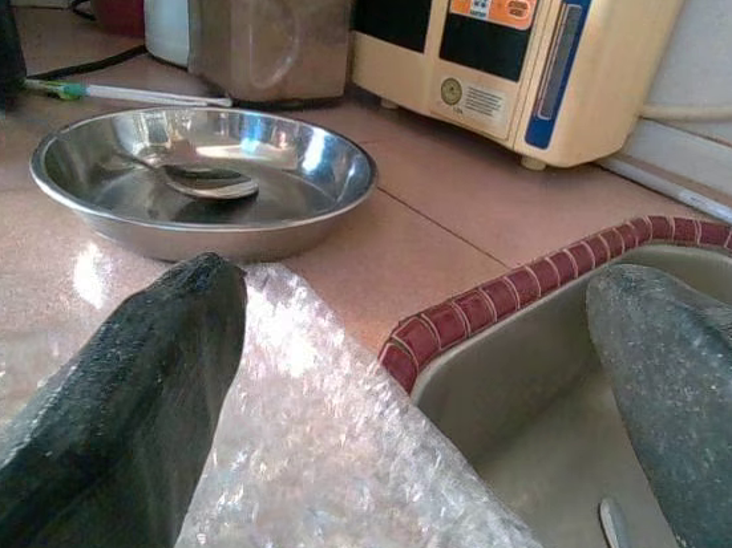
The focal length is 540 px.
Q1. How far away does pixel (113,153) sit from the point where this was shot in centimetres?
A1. 29.0 cm.

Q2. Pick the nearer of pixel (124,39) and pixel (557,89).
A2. Pixel (557,89).

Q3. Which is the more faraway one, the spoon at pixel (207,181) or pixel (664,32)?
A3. Pixel (664,32).

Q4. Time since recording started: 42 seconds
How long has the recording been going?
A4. It has been going for 42 seconds.

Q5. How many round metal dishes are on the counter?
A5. Just one

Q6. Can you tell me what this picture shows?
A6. A gripper's two dark fingers reach over a kitchen counter with a shiny metal dish holding a spoon, some clear plastic wrapping, a cream-coloured appliance and a sink edged with dark red tiles.

